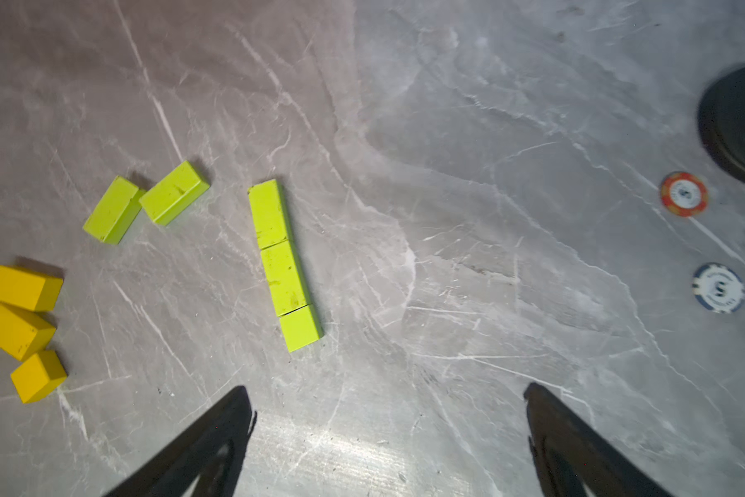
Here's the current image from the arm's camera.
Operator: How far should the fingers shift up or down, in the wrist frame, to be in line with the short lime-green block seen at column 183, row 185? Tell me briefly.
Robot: 1.0 cm up in the wrist view.
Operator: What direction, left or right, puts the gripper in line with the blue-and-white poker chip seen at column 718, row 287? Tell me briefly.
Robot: Hmm, right.
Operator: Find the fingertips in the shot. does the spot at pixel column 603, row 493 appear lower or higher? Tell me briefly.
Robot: In the shot, the spot at pixel column 603, row 493 appears lower than the fingertips.
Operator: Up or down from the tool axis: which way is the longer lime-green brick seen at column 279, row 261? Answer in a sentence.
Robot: Move down.
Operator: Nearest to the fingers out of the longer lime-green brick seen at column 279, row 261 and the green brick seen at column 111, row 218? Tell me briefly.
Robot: closer: the longer lime-green brick
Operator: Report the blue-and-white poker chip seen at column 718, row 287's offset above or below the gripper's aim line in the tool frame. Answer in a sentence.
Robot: The gripper should go 5.6 cm down.
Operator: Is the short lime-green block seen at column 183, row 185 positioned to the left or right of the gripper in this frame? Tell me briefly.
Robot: Left, judging by the image.
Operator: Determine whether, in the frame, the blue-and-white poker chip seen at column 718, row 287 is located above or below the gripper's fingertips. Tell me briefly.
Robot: In the frame, the blue-and-white poker chip seen at column 718, row 287 is above the gripper's fingertips.
